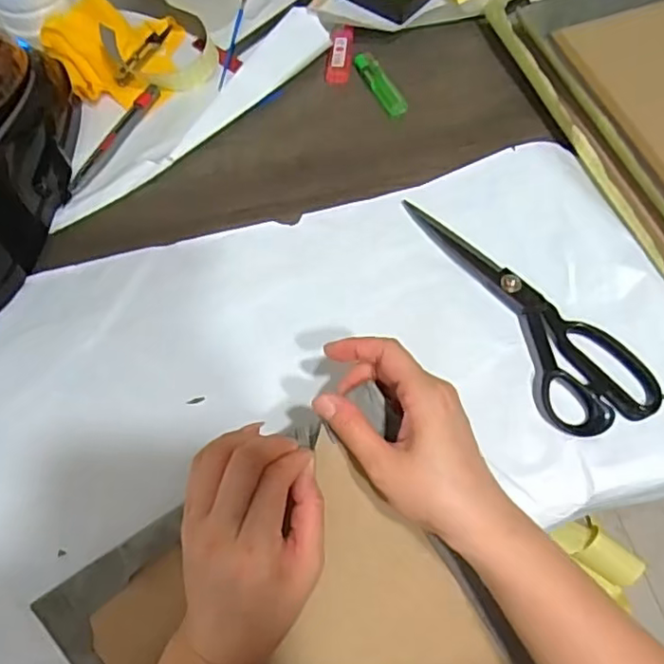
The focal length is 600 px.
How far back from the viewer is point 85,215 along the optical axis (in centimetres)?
53.4

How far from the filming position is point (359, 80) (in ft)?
1.95

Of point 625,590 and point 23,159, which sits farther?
point 625,590

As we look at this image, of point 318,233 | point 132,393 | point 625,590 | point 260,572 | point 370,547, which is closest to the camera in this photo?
point 260,572

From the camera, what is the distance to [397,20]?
0.62 metres

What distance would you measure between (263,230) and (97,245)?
0.15 m

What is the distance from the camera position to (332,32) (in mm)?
614

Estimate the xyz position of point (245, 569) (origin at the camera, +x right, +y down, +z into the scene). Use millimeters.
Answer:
(-44, 120, 303)

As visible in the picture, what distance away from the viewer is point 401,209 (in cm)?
51.9

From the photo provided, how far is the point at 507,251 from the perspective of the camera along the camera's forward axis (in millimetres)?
494

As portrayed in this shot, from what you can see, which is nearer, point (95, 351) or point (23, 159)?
point (95, 351)

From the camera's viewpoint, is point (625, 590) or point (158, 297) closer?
point (158, 297)

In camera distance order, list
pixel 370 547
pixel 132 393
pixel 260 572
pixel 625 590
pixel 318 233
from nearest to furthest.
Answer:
pixel 260 572
pixel 370 547
pixel 132 393
pixel 318 233
pixel 625 590

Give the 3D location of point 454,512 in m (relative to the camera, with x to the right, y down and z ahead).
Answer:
(0.069, 0.101, 0.335)

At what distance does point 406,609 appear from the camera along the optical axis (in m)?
0.39

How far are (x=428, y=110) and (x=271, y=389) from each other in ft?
1.04

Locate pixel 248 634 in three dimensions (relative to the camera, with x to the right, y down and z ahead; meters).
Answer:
(-0.045, 0.162, 0.322)

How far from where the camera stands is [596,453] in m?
0.42

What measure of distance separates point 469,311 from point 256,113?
0.29 meters

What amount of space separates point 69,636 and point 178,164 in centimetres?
39.0

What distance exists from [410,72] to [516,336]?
0.989ft

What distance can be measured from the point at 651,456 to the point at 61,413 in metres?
0.43

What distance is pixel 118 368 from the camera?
1.529 feet
